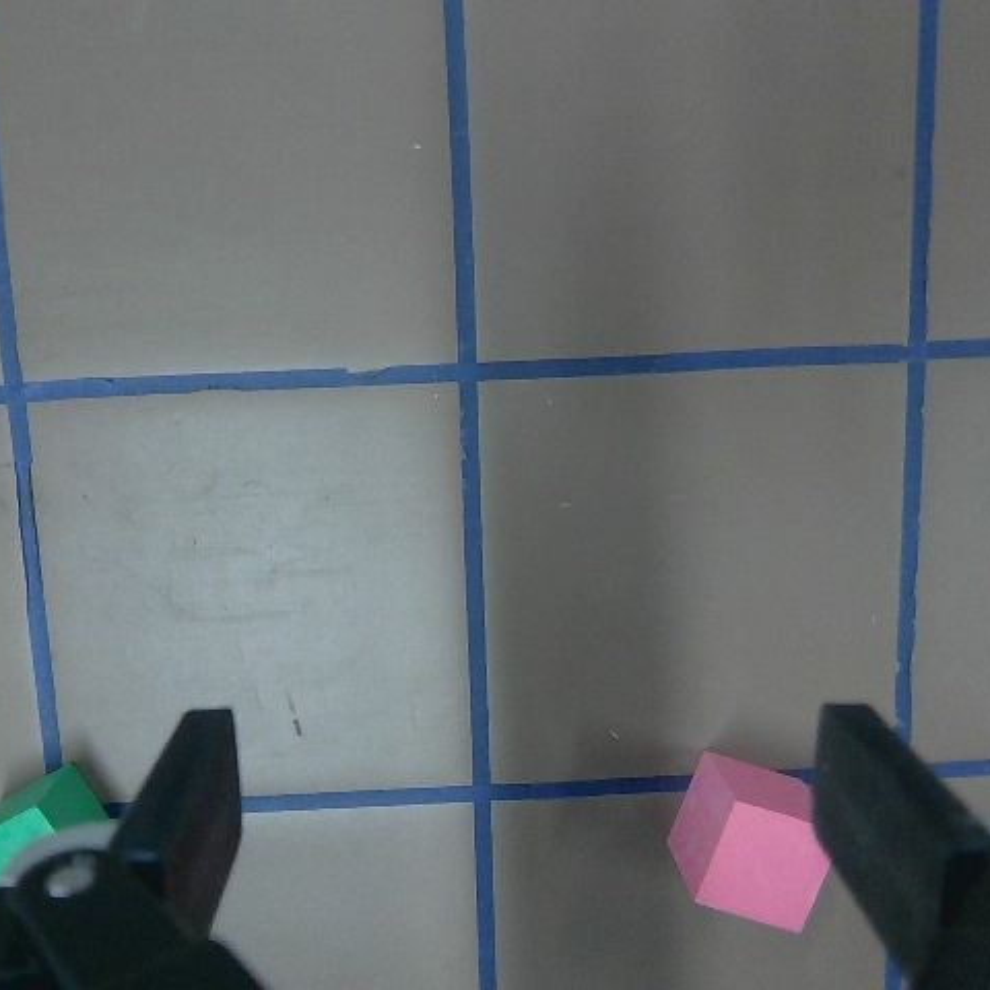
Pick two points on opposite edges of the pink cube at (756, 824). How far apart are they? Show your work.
Real span ≈ 7.9 cm
Opposite edges: (729, 913), (774, 771)
Span in the image = sqrt((774 - 729)^2 + (913 - 771)^2) = 149 px
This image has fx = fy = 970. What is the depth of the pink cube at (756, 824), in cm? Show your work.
Depth = focal length * real span / span in the image = 970 * 7.9 / 149 = 51.4 cm
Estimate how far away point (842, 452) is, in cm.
51.9
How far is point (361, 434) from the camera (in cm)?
51.3
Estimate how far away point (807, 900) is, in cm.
49.2
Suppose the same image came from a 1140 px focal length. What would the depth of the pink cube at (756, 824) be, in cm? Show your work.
Depth = focal length * real span / span in the image = 1140 * 7.9 / 149 = 60.4 cm
